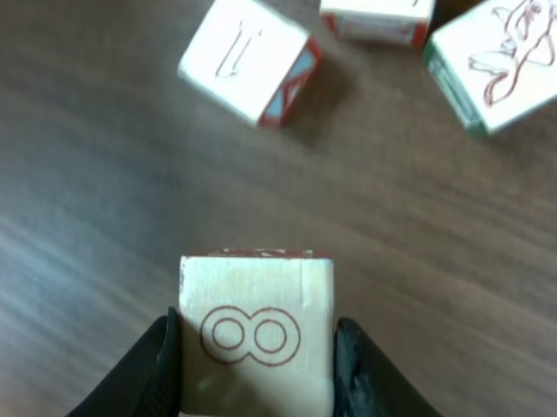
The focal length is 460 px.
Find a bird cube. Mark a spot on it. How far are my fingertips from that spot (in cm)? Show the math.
Where the fingertips would meet: pixel (257, 339), depth ~ 9.5 cm
Bird cube: pixel (515, 53), depth ~ 11.3 cm
Ahead = object depth - fingertip depth = 11.3 - 9.5 = 1.8 cm
Right of the fingertips ~ 6.4 cm
Down from the fingertips ~ -6.4 cm
Straight-line distance = sqrt(ahead**2 + right**2 + down**2) = sqrt(1.8**2 + 6.4**2 + (-6.4)**2) = 9.2 cm
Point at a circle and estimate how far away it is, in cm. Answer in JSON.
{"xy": [270, 351], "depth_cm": 8.4}
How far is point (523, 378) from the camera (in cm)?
14.4
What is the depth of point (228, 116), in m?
0.165
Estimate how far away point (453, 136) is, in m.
0.146
